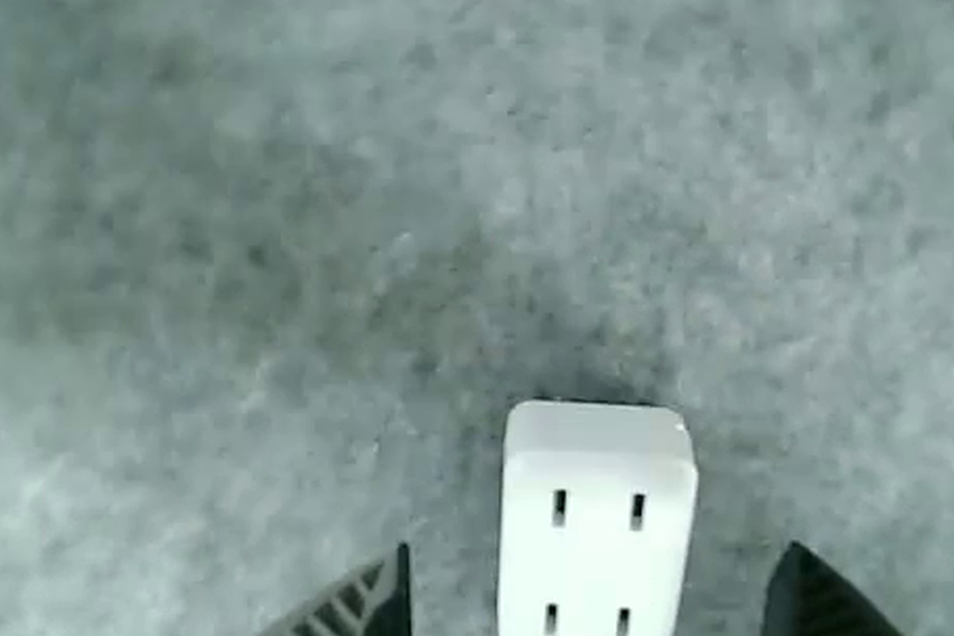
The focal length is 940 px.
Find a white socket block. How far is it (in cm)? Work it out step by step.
Pixel: (596, 546)
Endpoints: (500, 550), (684, 561)
Span in pixels = √((684 − 500)² + (561 − 550)²) = 184 px
Physical span ≈ 2.9 cm
Distance = focal length × physical span ÷ span in pixels = 940 × 2.9 ÷ 184 = 14.8 cm
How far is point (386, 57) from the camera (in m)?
0.144
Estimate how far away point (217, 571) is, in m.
0.177
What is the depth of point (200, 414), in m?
0.166
